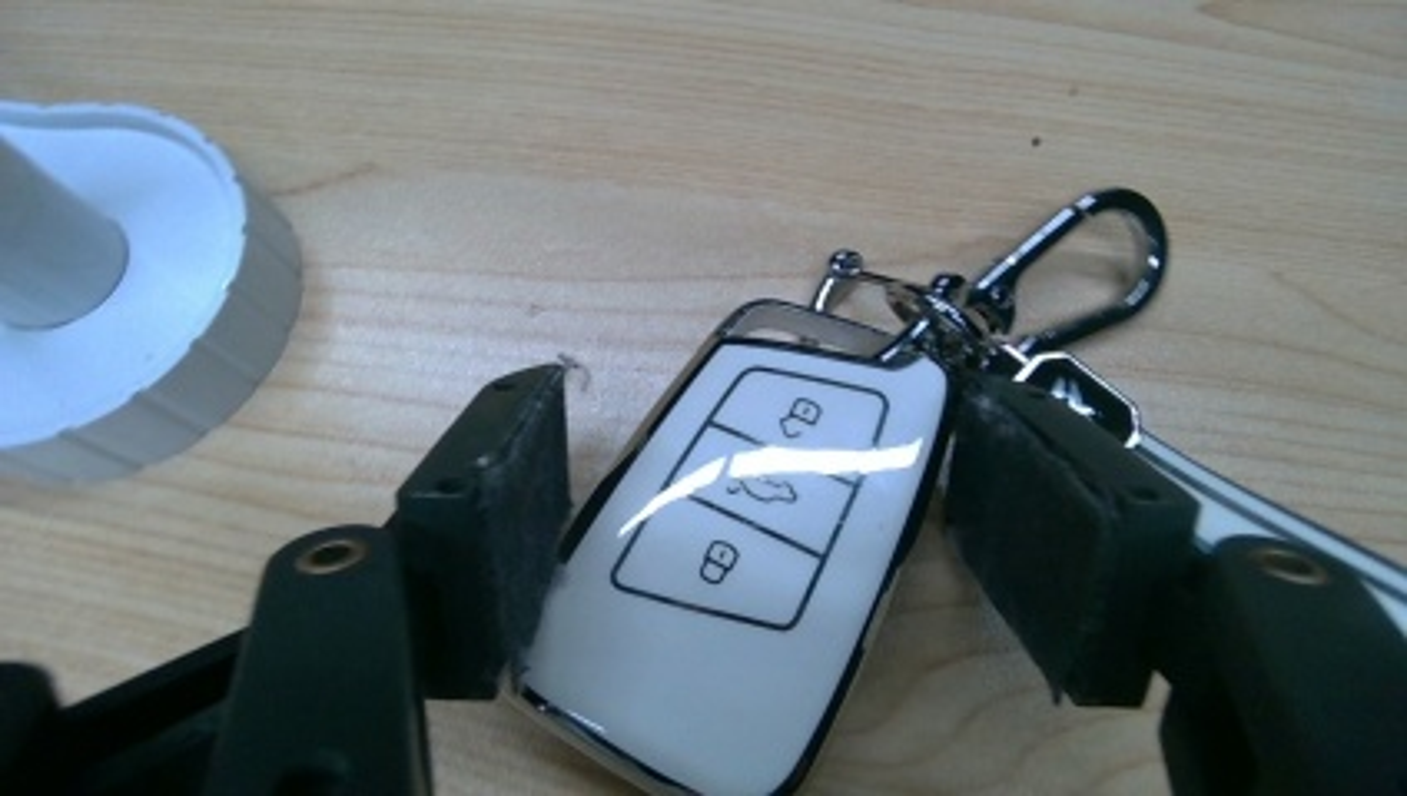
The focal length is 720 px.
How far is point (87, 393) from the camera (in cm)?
9.9
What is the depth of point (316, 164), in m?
0.130
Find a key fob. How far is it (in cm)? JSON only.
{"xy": [744, 529], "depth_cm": 8.8}
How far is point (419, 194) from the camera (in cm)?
12.8
